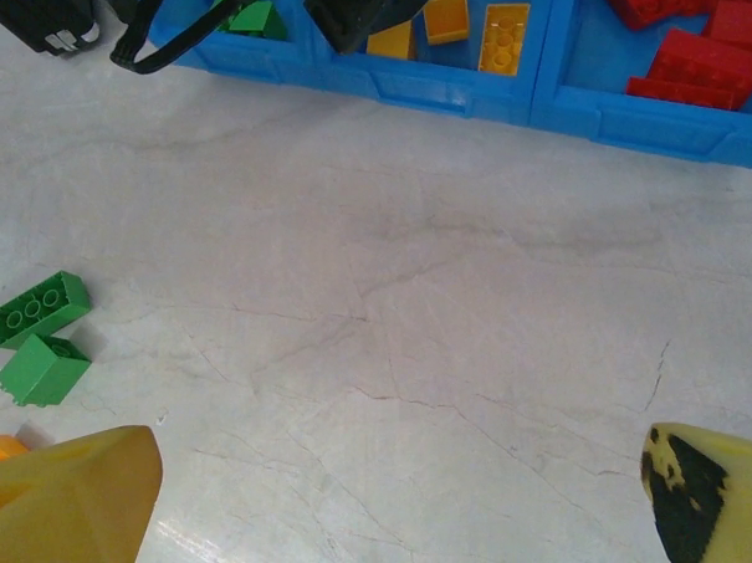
After rotating the image 180 degrees, would the green brick at column 56, row 302 be shown lower than the orange lego at column 506, row 19?
No.
If a card slides sideways across the lens and the green brick at column 56, row 302 is still visible after the orange lego at column 506, row 19 is hidden, which side did the card come from, right or left?
Right.
If the photo were rotated 180 degrees, would the orange lego at column 506, row 19 be to the left or right of the green brick at column 56, row 302?
Left.
If the screen darkens row by row starting at the top, which of the orange lego at column 506, row 19 or the green brick at column 56, row 302 goes dark first?
The orange lego.
